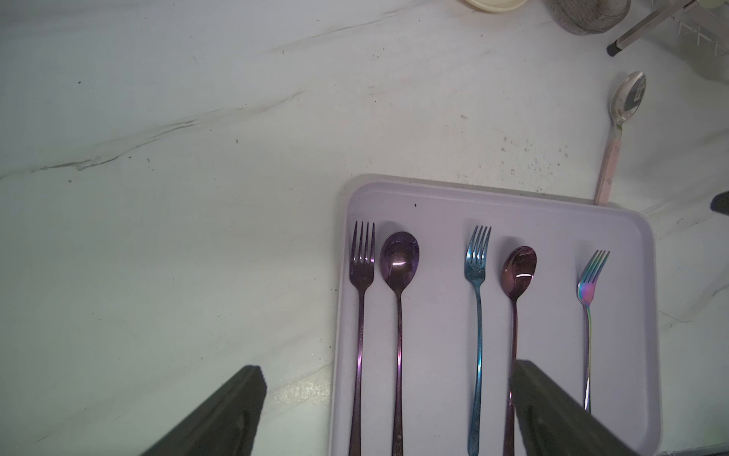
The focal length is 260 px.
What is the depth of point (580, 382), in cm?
29.1
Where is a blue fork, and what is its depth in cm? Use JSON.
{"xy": [474, 269], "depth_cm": 26.9}
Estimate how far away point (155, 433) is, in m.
0.199
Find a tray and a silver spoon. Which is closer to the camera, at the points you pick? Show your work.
Tray: at (565, 230), depth: about 30.7 cm
Silver spoon: at (628, 94), depth: about 34.2 cm
Comparison: 30.7 < 34.2
Closer: tray
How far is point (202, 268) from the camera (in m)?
0.219
